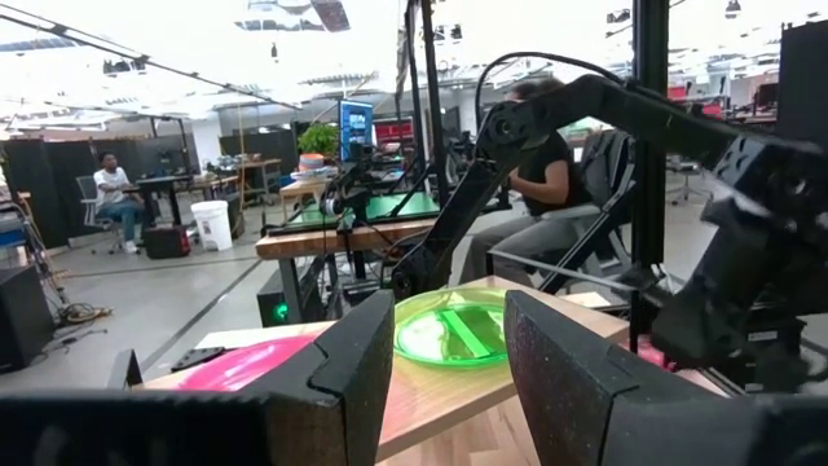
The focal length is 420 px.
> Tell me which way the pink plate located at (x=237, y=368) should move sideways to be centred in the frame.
Right
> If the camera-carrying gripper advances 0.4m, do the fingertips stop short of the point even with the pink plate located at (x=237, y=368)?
No
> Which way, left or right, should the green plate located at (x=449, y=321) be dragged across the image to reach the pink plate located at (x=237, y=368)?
Left
